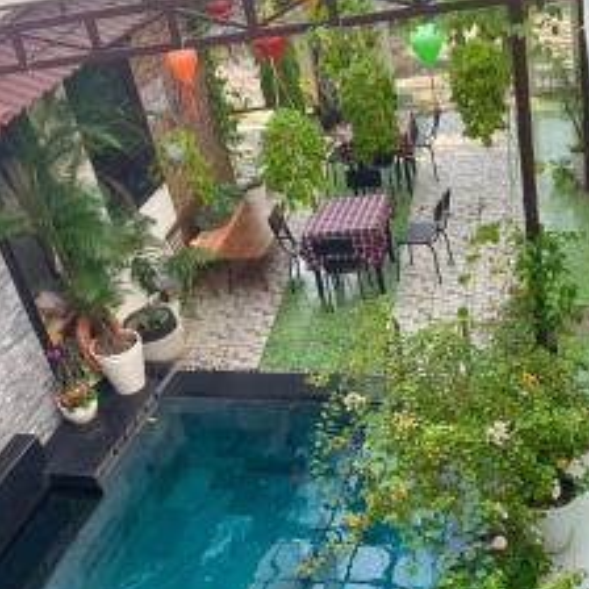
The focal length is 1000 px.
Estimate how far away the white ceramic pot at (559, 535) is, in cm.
789.1
